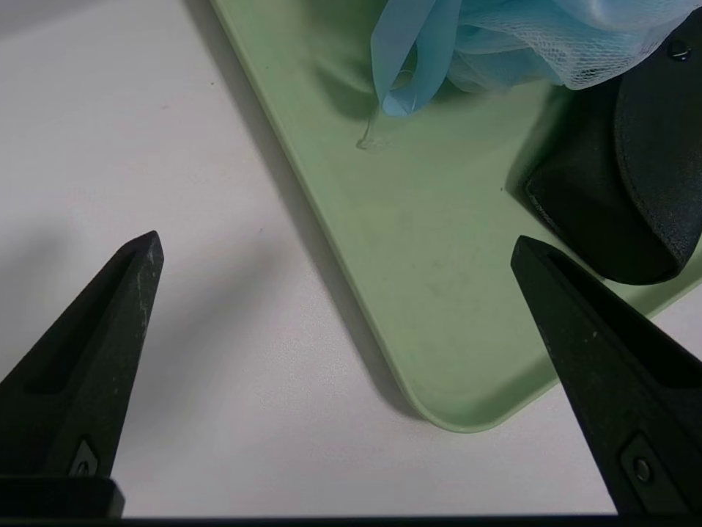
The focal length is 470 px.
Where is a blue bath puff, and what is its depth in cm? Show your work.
Location: (535, 35)
Edges: (371, 57), (646, 57)
Apparent size = 646 − 371 = 275 px
Real size ≈ 9.5 cm
Distance from the camera = focal length × real size / apparent size = 470 × 9.5 / 275 = 16.2 cm
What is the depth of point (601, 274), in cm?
22.5
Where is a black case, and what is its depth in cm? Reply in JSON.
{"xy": [660, 159], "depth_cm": 19.7}
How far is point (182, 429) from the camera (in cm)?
18.2
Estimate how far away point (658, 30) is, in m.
0.15
